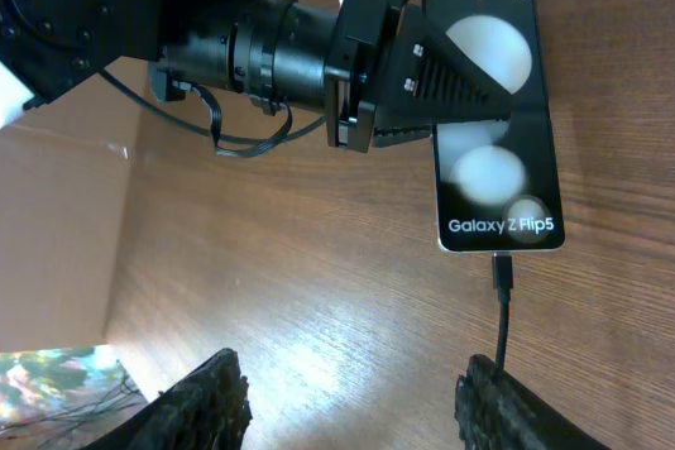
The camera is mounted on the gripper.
approach-axis distance from the fingertips to the phone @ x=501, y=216 (cm)	13.7
left or right from the gripper to the phone	right
